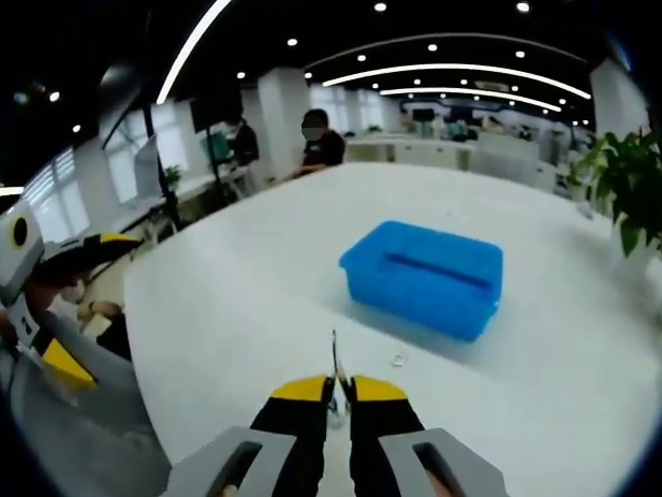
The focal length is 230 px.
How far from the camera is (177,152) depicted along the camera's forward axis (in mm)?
3181

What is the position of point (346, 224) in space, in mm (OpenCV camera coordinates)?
(31, -49, 467)

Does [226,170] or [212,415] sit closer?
[212,415]

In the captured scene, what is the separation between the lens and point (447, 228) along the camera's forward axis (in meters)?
0.402

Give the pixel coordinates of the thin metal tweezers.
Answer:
(338, 367)

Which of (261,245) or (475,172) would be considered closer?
(261,245)

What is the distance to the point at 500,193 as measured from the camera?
1.864 ft

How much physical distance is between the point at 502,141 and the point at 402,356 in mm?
1548

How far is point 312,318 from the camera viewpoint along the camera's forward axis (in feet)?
0.828

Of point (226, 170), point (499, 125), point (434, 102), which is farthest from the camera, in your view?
point (434, 102)

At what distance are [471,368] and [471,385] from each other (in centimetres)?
1.9

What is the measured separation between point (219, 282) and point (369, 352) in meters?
0.268

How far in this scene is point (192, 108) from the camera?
1.444 metres

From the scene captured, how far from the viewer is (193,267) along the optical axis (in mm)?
405

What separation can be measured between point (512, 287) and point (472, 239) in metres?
0.094

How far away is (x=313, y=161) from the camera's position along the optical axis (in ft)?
6.799

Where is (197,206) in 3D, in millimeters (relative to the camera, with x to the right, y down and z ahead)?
(-1524, -500, 2262)

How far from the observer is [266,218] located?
576mm
